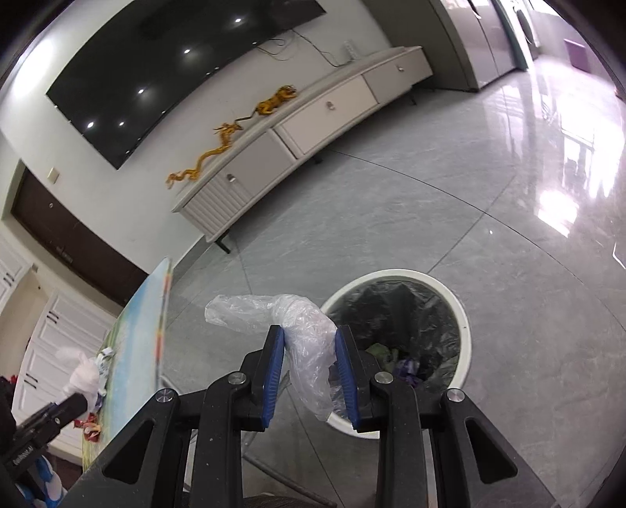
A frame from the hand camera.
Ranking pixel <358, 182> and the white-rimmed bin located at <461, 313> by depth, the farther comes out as pixel <358, 182>.
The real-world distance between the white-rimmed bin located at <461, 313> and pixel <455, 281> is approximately 33.9 centimetres.
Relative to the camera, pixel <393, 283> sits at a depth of 35.1 centimetres.
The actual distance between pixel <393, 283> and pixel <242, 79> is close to 138.9 centimetres.
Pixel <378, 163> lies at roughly 101.3 centimetres from the camera.
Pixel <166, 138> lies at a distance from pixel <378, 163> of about 116.3 centimetres.
